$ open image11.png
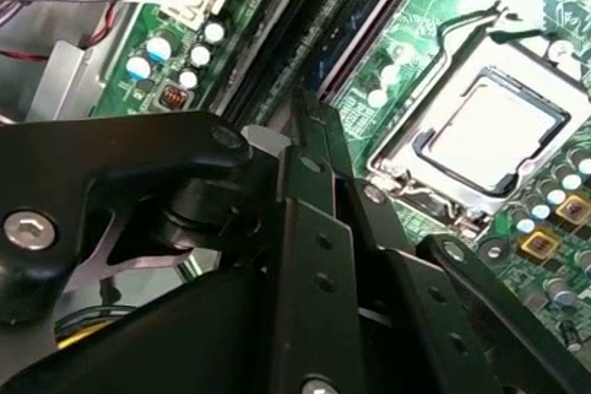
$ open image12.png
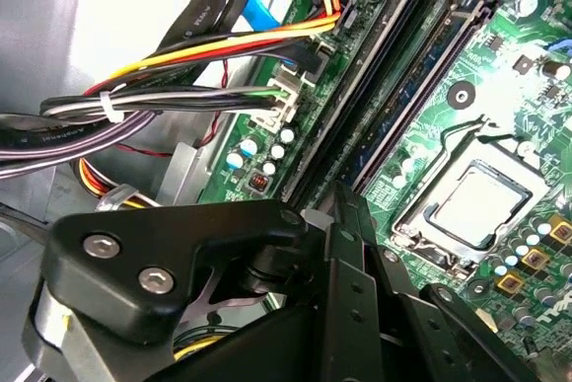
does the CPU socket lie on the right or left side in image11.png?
right
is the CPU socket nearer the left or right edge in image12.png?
right
